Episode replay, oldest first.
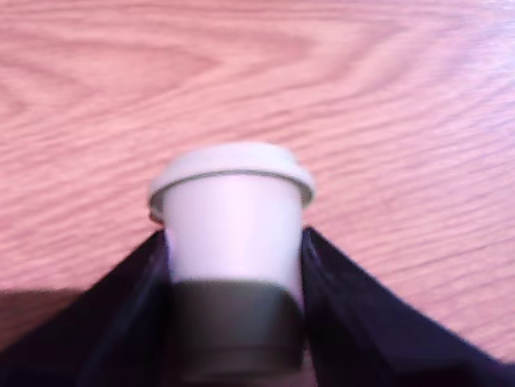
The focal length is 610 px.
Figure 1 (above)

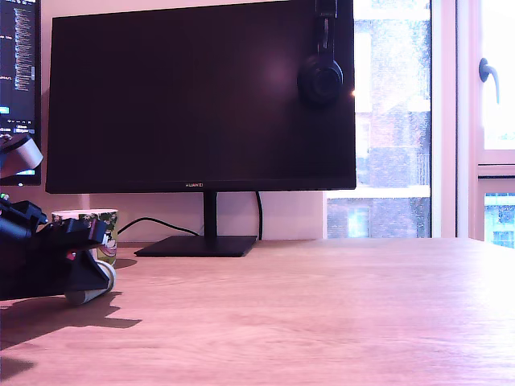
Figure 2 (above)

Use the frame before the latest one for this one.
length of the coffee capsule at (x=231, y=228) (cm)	4.2
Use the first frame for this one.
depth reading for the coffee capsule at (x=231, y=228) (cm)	11.4
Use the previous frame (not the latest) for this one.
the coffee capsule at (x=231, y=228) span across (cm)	2.6
